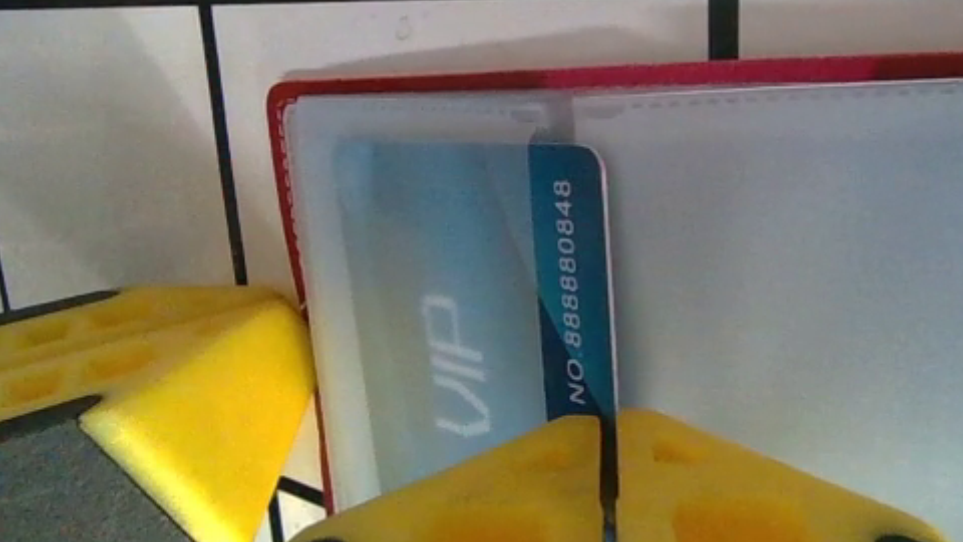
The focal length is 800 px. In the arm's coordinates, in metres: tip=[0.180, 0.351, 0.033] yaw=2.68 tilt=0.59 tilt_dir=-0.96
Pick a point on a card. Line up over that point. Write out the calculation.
Card: at (568, 278)
Spot straight below the gripper: (650, 417)
Gap right in the picture ≈ -0.011 m
Gap up in the picture ≈ 0.018 m
Picture right, in the arm's axes = (cos(yaw), sin(yaw)) = (cos(2.68), sin(2.68)) = (-0.895, 0.445)
Picture up, in the arm's axes = (-sin(yaw), cos(yaw)) = (-0.445, -0.895)
Move = gap right × picture right + gap up × picture up = -0.011 × (-0.895, 0.445) + 0.018 × (-0.445, -0.895) = (0.002, -0.021) m
Goal = tip + move = (0.180, 0.351) + (0.002, -0.021) = (0.182, 0.330) m
Length of the move = √(0.002² + (-0.021)²) = 0.021 m
Lined up already (within 0.02 m)? 0.021 ≥ 0.02, so no
